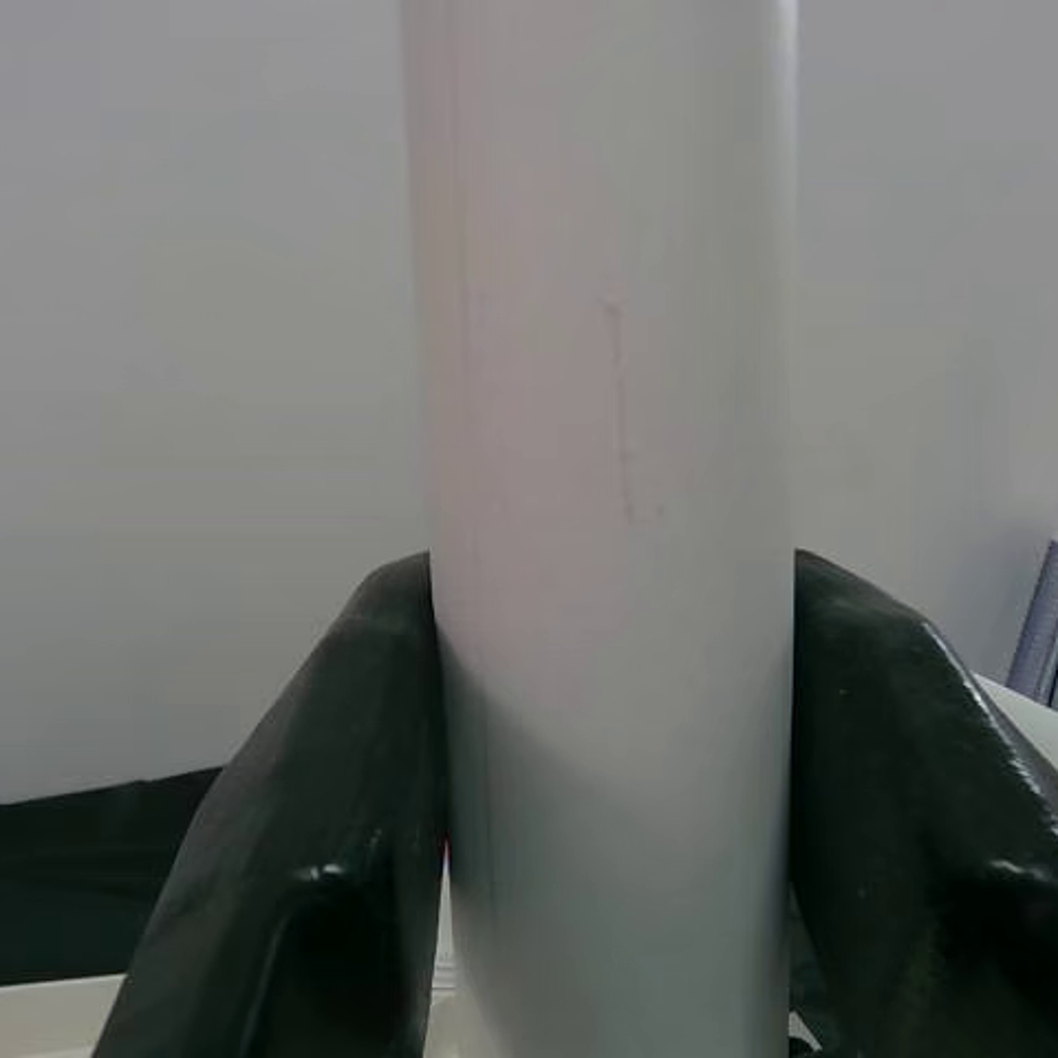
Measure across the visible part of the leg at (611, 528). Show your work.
Physical span ≈ 3.0 cm
Edge pixels: (433, 528), (787, 528)
Span in pixels = 787 - 433 = 354 px
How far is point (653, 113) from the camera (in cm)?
6.5
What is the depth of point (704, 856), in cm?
7.2
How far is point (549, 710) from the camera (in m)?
0.070
